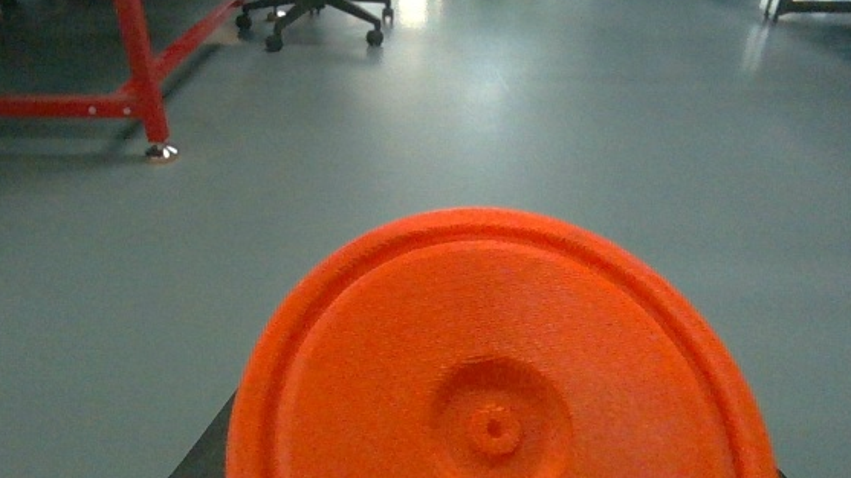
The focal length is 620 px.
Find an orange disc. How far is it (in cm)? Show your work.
Position in the image: (480, 390)
Endpoints: (240, 387), (746, 387)
Span in pixels = 746 - 240 = 506 px
Real span: about 5.3 cm
Depth = focal length * real span / span in pixels = 620 * 5.3 / 506 = 6.5 cm
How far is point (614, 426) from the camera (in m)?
0.064
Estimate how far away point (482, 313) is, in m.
0.066
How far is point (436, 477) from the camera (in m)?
0.064
